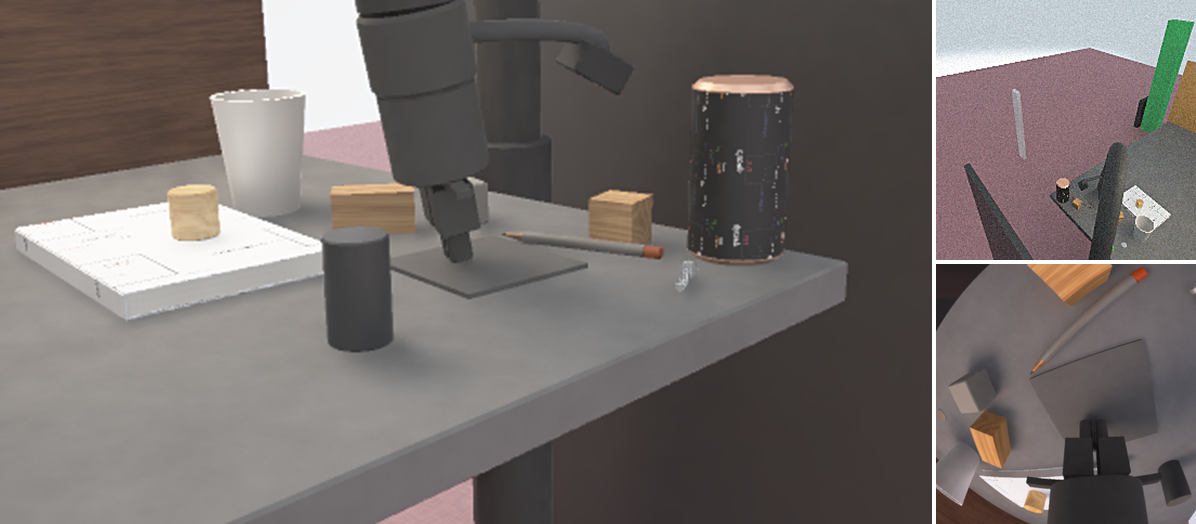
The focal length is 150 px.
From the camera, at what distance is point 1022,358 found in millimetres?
129

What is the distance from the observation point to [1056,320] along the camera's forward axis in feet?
0.359

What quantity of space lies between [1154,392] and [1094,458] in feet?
0.364

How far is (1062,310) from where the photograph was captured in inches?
4.12

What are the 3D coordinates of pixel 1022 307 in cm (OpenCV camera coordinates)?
(-3.7, -7.1, 10.8)

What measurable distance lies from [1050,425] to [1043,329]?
0.326ft

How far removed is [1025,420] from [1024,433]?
0.85 inches

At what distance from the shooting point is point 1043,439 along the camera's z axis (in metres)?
0.175

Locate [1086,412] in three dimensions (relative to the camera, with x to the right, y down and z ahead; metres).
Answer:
(0.020, 0.017, 0.141)

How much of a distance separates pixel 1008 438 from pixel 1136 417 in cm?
15.9

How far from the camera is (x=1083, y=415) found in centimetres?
14.4

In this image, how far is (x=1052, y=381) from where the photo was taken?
0.132 m

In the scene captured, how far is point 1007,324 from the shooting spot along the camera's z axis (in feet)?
0.382

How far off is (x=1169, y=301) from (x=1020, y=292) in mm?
122

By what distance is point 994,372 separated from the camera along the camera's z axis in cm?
14.2

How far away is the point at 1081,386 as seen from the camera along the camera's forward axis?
0.129 m

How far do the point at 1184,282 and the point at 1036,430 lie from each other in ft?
0.695

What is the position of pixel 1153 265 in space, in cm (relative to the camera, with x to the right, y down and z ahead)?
(6.5, -10.1, 7.2)
